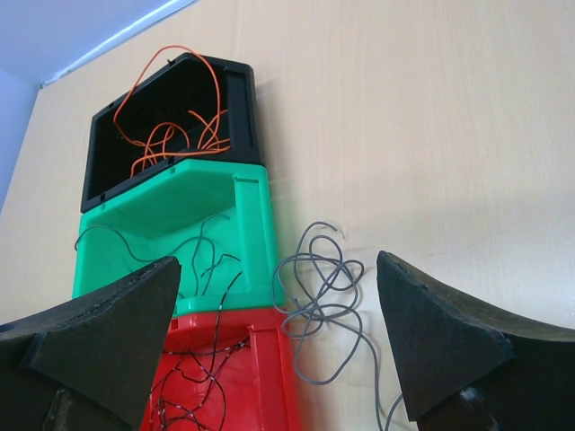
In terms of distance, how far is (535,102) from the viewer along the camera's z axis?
0.238 metres

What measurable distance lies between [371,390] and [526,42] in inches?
10.59

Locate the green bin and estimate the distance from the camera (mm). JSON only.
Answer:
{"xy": [219, 193], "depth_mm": 315}

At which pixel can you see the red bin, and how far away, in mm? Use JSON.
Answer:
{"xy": [269, 377], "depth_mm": 235}

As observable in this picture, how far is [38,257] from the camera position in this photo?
1.680 ft

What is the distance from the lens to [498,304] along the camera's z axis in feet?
0.709

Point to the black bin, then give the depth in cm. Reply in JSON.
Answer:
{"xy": [242, 112], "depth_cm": 32.4}

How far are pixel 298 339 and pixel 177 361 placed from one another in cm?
12.2

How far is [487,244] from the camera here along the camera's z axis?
0.228m

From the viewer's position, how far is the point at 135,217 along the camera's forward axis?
0.334 metres

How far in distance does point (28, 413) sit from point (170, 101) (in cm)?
34.8

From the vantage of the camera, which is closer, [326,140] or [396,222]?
[396,222]

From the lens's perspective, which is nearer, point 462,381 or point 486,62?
point 462,381

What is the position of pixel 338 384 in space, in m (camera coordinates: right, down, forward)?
(0.035, 0.118, 0.250)

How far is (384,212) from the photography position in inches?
10.62

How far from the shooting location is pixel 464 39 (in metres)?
0.277

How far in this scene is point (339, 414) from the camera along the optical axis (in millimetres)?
244

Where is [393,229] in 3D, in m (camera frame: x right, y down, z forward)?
(0.077, 0.008, 0.263)

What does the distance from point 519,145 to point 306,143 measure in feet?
0.545

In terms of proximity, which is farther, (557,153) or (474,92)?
(474,92)
